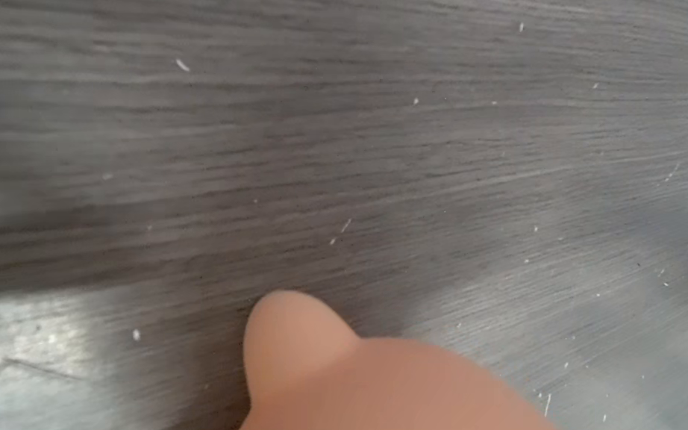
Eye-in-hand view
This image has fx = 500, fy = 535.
I want to know how far the spot at (126, 275) is from the camera. [centimetres] 11.9
please estimate depth for the spot at (182, 8)
[centimetres] 10.2
Of the spot at (148, 139) and the spot at (685, 207), which has the smaller depth? spot at (148, 139)
How far is the spot at (276, 65) from me, looking through this camera, in centimetres? 11.7
Using depth, how far is the spot at (148, 139) from the spot at (104, 175), in centimetres? 1.1
Give the depth of the spot at (10, 314) relative to the camera. [centimetres] 10.9
